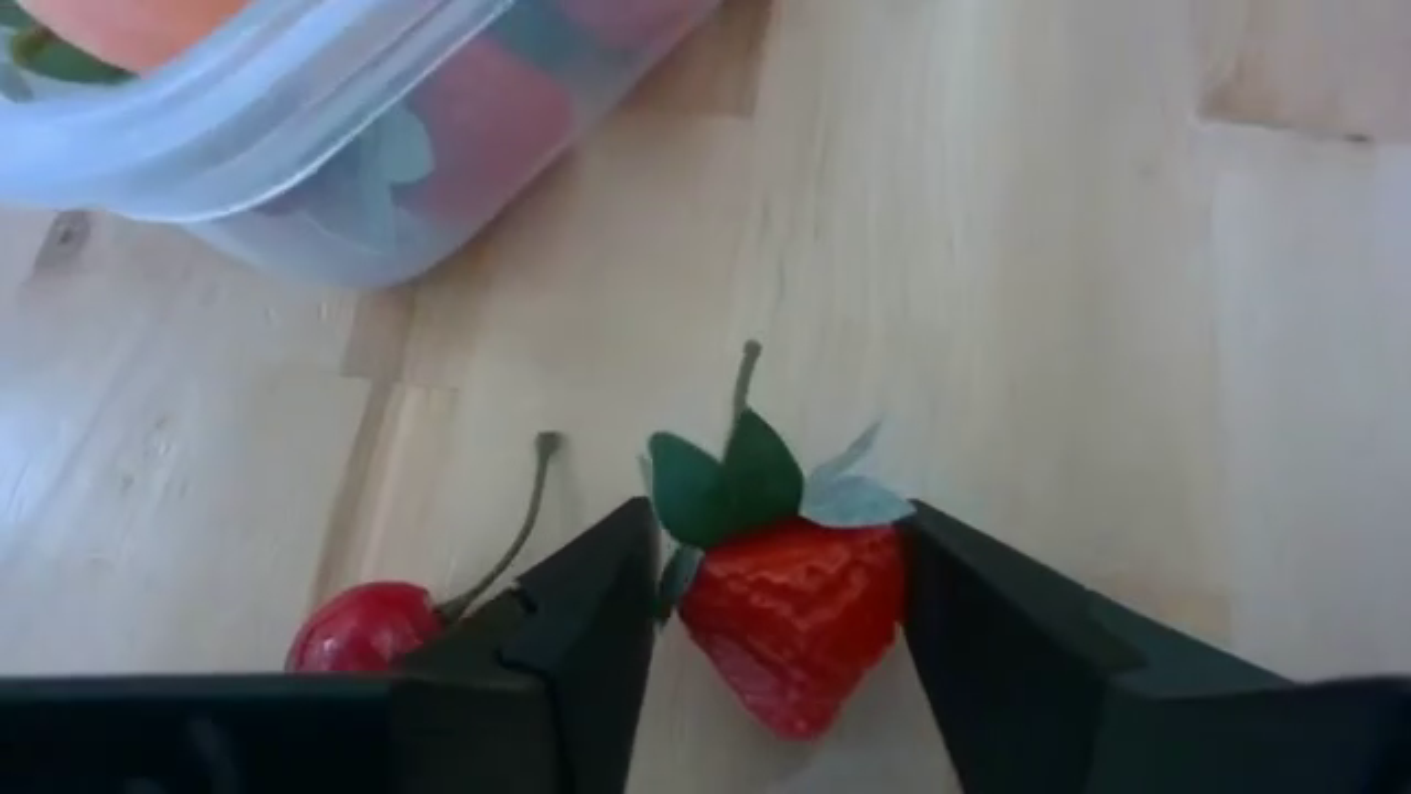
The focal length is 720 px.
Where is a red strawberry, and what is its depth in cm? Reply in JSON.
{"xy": [790, 605], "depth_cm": 9.7}
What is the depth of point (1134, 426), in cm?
12.9
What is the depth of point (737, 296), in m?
0.14
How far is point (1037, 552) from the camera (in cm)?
12.1
